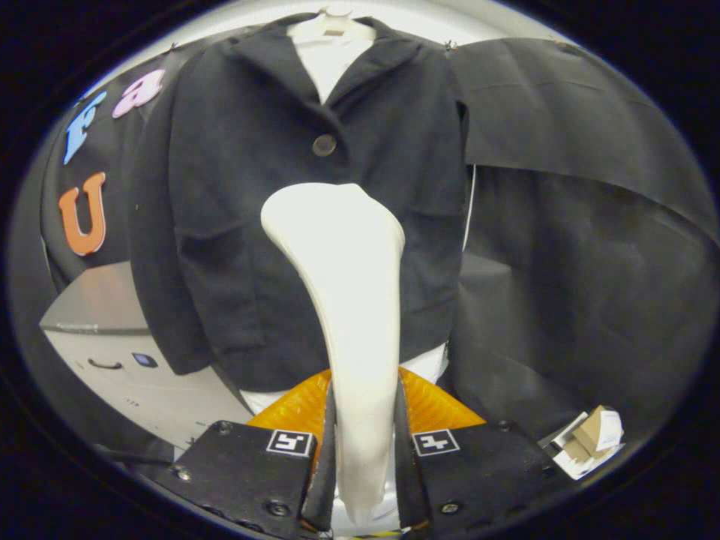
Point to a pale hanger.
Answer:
(331, 26)

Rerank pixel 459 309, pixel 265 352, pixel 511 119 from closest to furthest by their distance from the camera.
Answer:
pixel 265 352, pixel 511 119, pixel 459 309

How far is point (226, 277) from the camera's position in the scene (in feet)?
0.70

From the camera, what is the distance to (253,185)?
0.20 m

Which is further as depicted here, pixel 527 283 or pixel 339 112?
pixel 527 283

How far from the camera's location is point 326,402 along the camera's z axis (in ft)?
0.32

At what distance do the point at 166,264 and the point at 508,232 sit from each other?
86.3cm

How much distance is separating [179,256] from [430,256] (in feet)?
0.94

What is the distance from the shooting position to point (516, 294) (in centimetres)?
69.9

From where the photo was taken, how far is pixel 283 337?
0.803 ft

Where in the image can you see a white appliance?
[122,367]

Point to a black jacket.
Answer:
(257, 210)

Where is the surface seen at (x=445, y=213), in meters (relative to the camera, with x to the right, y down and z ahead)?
(0.105, -0.080, 0.277)

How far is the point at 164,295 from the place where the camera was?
0.666ft

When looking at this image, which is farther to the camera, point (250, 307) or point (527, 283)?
point (527, 283)

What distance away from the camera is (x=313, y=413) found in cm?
8.7

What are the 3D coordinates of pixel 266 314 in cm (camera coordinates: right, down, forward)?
(-9.8, 5.3, 23.5)

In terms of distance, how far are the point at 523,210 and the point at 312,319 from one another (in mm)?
707

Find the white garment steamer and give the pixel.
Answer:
(347, 285)

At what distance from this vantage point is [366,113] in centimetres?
20.8

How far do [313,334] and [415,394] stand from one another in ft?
0.55
